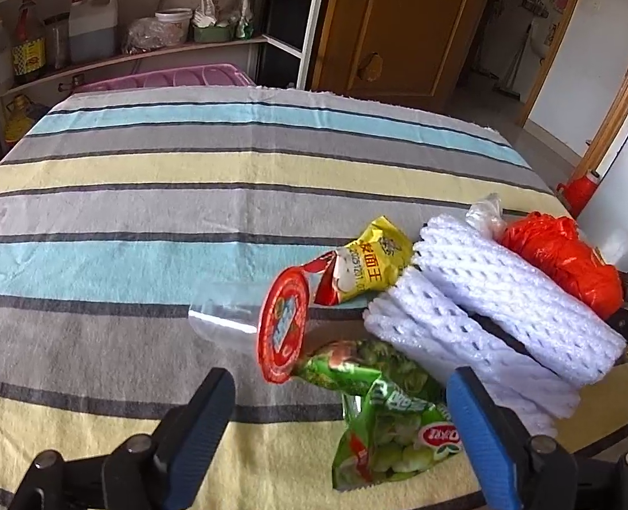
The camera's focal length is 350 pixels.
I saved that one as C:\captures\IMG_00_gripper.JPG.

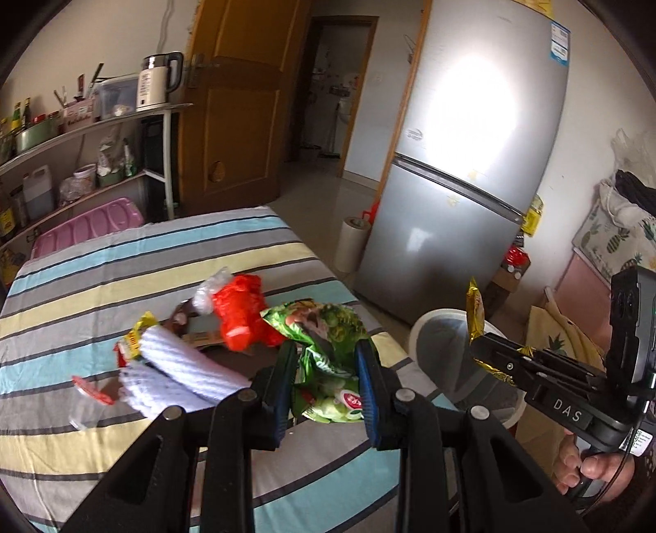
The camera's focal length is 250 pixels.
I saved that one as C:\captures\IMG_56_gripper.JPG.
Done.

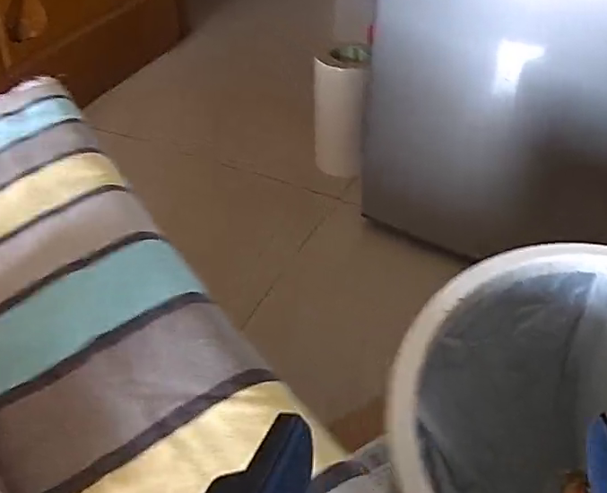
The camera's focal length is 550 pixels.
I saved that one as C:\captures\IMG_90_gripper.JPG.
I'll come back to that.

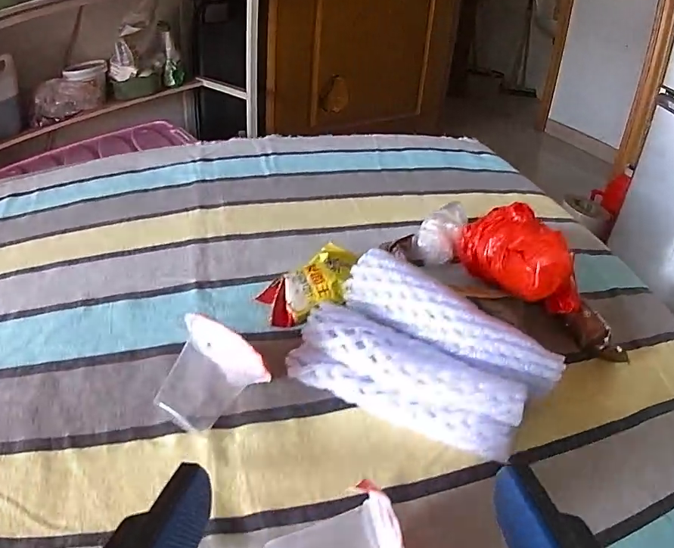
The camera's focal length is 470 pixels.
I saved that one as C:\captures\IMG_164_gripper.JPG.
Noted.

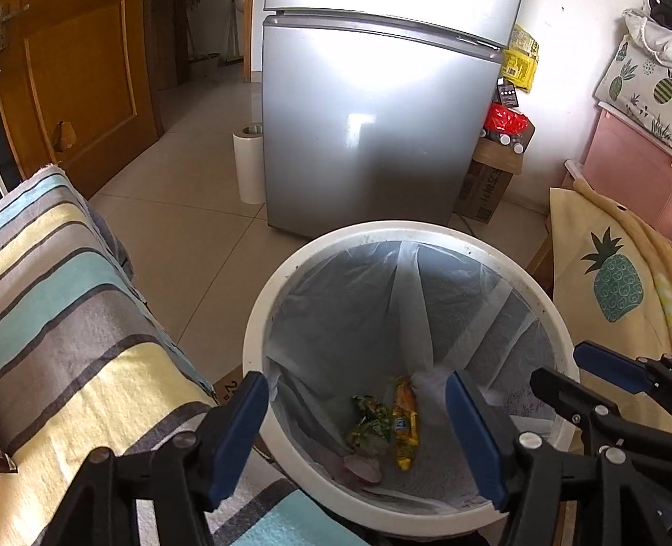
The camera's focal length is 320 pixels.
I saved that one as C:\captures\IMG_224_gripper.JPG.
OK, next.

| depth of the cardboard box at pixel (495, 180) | 938 millimeters |
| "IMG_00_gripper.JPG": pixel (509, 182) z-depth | 322 millimeters |
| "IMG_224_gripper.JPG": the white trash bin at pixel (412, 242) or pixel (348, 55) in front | The white trash bin at pixel (412, 242) |
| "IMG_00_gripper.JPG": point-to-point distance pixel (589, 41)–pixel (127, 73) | 2622 millimeters |
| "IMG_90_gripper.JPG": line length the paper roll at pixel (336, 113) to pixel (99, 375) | 890 millimeters |
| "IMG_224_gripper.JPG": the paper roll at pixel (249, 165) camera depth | 925 millimeters |
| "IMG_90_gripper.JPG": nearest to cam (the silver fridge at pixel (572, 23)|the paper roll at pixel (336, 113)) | The silver fridge |
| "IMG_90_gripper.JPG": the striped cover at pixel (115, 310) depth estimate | 236 millimeters |
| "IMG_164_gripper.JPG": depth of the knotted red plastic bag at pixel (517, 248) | 232 millimeters |
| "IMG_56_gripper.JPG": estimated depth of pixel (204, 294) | 255 millimeters |
